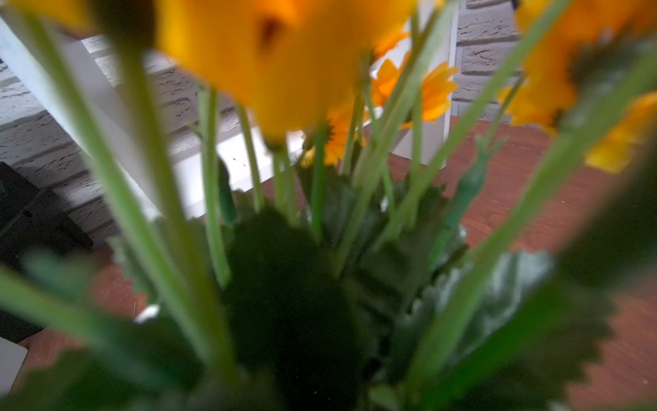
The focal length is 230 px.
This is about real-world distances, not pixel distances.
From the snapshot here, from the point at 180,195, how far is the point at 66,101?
29 mm

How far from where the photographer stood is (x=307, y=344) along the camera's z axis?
66mm

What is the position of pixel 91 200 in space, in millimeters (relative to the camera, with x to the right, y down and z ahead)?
(-434, -15, 428)

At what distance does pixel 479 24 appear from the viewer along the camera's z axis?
0.43m

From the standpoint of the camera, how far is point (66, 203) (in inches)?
16.09

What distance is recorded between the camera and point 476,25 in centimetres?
43.1

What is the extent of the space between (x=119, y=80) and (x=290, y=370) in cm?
7.5

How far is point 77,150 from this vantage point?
0.40m

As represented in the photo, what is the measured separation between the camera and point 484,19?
0.42m

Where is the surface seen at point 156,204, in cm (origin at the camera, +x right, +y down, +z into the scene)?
(-4.0, -0.1, 5.5)

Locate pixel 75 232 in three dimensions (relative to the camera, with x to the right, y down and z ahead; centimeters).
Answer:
(-43.7, 3.8, 40.2)

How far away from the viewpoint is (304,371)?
6.6 cm

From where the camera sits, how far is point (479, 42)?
17.31 inches

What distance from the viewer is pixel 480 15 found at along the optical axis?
0.42 metres
